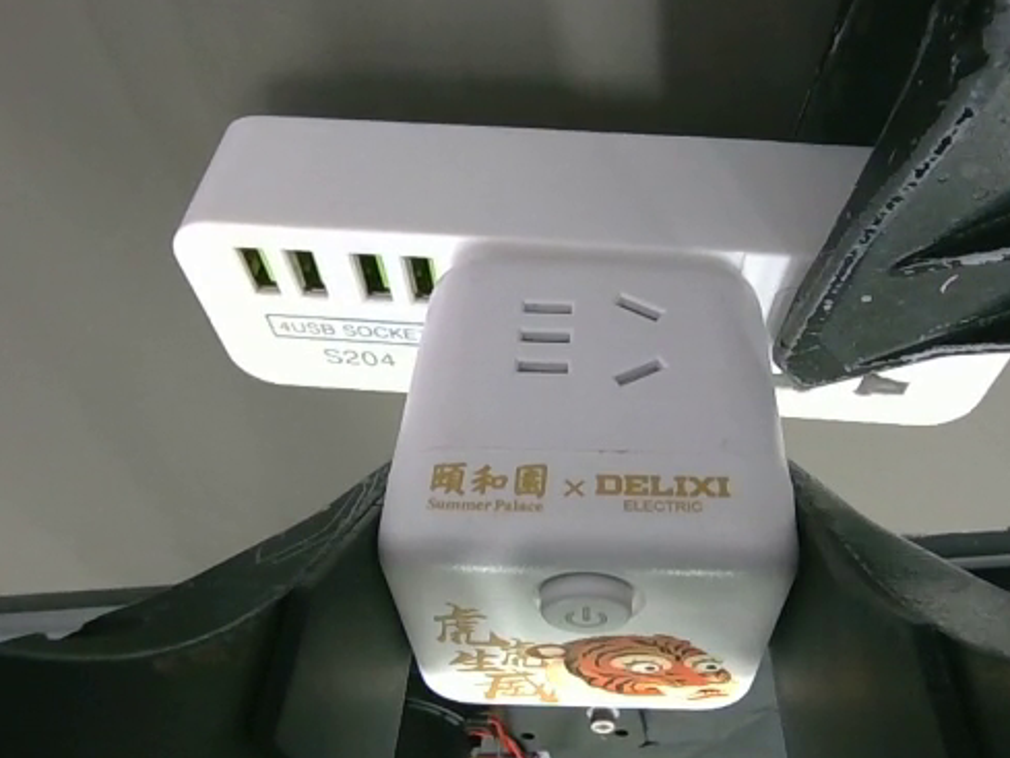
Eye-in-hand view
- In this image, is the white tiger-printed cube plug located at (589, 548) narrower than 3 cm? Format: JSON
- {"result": false}
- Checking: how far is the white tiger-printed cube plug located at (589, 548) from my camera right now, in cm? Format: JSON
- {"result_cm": 10.9}
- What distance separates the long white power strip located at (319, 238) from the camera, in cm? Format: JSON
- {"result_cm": 14.3}
